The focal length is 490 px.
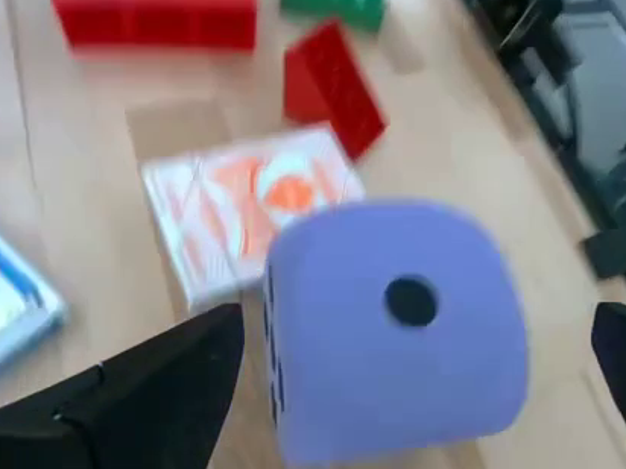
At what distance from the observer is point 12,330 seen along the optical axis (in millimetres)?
191

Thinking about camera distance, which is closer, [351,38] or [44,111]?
[44,111]

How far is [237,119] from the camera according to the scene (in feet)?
0.882

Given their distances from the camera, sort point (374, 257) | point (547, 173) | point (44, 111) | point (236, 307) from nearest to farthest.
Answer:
1. point (236, 307)
2. point (374, 257)
3. point (44, 111)
4. point (547, 173)

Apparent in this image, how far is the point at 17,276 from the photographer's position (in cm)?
19.9

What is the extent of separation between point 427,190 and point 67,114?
18.4 centimetres

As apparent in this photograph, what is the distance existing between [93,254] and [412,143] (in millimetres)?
171

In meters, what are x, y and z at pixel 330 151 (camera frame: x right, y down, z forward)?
(0.009, -0.041, 0.245)

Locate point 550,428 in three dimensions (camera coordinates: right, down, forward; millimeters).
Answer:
(110, 91, 214)

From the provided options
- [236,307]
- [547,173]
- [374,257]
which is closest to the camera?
[236,307]

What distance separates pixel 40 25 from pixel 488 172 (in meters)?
0.254

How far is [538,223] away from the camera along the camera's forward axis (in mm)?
265

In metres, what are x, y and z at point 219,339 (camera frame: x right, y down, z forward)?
(-0.017, 0.020, 0.096)

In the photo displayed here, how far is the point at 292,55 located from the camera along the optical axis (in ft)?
0.790

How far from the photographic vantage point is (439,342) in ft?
0.462

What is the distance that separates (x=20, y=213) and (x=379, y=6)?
8.82 inches

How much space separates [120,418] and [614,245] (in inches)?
10.74

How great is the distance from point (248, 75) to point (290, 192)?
91mm

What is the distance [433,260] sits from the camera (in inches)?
6.04

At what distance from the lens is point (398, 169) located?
0.882ft

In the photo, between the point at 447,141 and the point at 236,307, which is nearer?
the point at 236,307

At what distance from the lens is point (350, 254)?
0.151 meters

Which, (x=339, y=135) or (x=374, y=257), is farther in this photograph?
(x=339, y=135)
